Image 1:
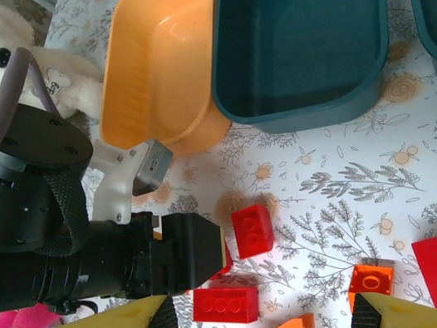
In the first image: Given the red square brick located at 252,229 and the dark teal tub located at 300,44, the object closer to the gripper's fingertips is the red square brick.
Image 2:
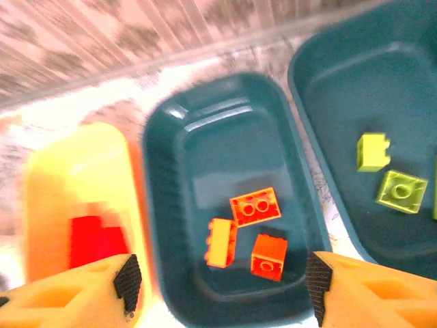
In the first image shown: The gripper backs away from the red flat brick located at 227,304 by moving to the right.
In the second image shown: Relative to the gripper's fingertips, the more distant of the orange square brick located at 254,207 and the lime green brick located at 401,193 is the lime green brick.
